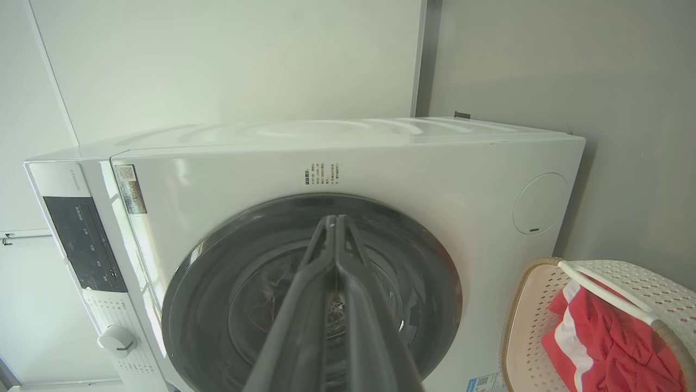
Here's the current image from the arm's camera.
lens-to-basket located at (529, 326) distance = 0.434 m
closer: the point at (144, 20) or the point at (387, 242) = the point at (387, 242)
nearer the camera, the point at (253, 330) or the point at (362, 98) = the point at (253, 330)
